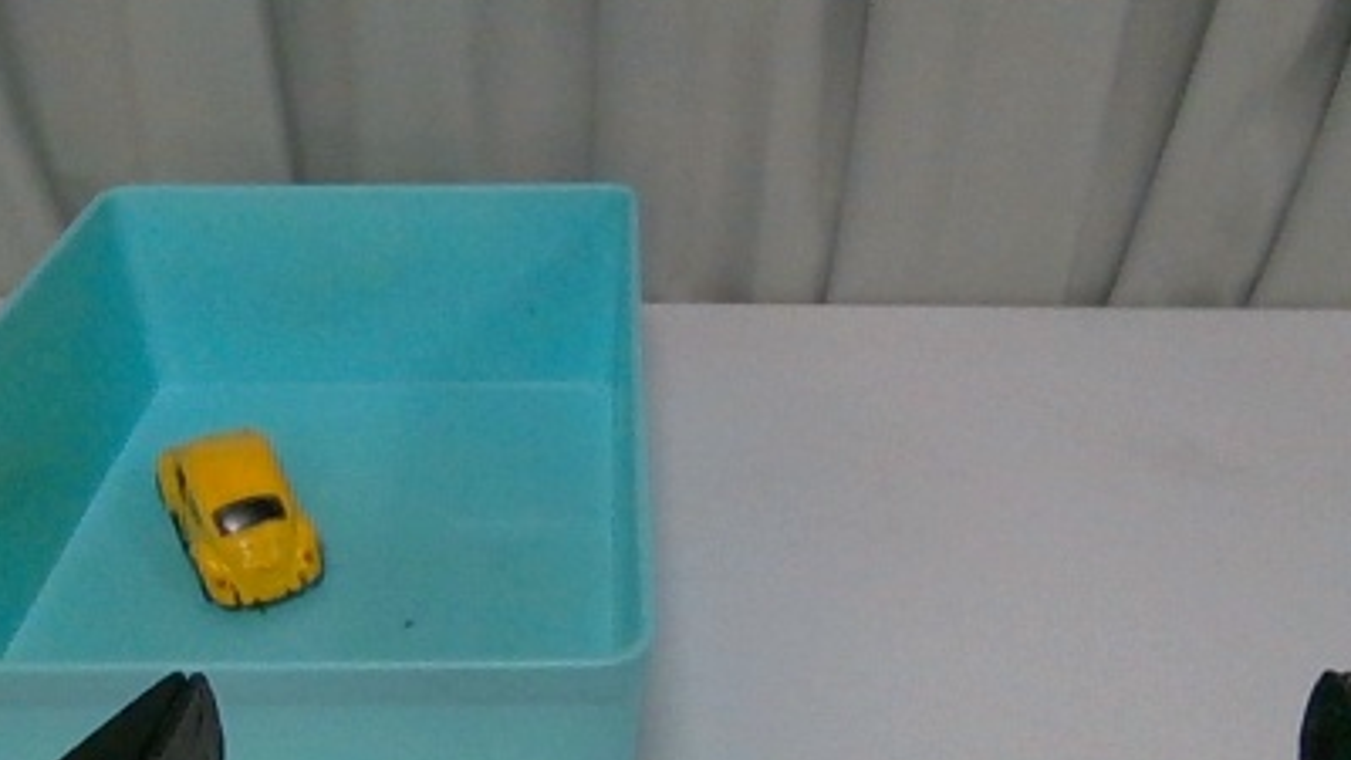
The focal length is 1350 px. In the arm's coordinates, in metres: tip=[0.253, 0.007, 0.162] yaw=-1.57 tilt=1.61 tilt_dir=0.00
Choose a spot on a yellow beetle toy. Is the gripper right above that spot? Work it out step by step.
Yellow beetle toy: at (238, 515)
Spot straight below the gripper: below the picture
Gap right in the picture ~ -0.140 m
Gap up in the picture ~ 0.333 m
Picture right, in the arm's axes = (cos(yaw), sin(yaw)) = (cos(-1.57), sin(-1.57)) = (0.001, -1.000)
Picture up, in the arm's axes = (-sin(yaw), cos(yaw)) = (1.000, 0.001)
Move = gap right * picture right + gap up * picture up = -0.140 * (0.001, -1.000) + 0.333 * (1.000, 0.001) = (0.333, 0.140) m
Target = tip + move = (0.253, 0.007) + (0.333, 0.140) = (0.586, 0.147) m
Length of the move = sqrt(0.333**2 + 0.140**2) = 0.361 m
Lined up (within 0.02 m)? 0.361 >= 0.02, so no
